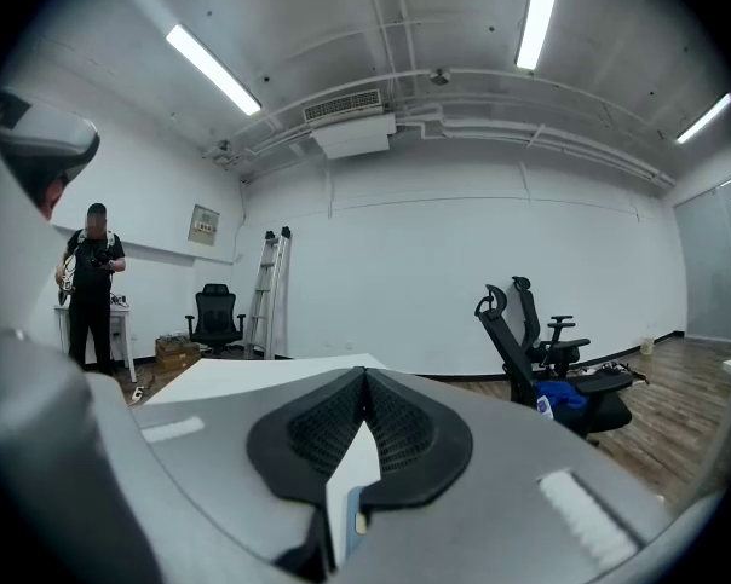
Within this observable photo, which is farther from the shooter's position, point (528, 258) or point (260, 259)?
point (260, 259)

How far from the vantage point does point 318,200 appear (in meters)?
11.26

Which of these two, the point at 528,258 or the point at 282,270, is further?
the point at 282,270

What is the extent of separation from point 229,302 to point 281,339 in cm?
405.0

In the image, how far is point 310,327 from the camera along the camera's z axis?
36.473ft

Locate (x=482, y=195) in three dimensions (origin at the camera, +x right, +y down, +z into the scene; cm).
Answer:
(638.3, -520.1, 864.7)

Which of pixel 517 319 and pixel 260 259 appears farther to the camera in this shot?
pixel 260 259

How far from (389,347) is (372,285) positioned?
3.47 meters

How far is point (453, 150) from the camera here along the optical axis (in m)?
9.00

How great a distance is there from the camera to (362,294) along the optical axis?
408.66 inches

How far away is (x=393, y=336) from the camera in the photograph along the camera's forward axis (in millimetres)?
9850

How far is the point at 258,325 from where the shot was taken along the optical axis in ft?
36.85

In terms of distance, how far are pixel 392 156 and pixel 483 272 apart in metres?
8.59

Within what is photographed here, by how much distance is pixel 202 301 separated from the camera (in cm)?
850.1

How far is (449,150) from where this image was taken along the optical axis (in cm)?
906.5

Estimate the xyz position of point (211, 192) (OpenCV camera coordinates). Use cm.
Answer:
(-1104.3, -714.1, 1011.6)

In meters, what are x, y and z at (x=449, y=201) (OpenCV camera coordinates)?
(4.594, -4.889, 9.145)

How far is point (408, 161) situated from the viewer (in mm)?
9725

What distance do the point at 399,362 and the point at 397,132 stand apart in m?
12.80

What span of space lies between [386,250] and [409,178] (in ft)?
14.96

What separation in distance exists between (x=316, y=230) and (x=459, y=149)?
10.08 metres
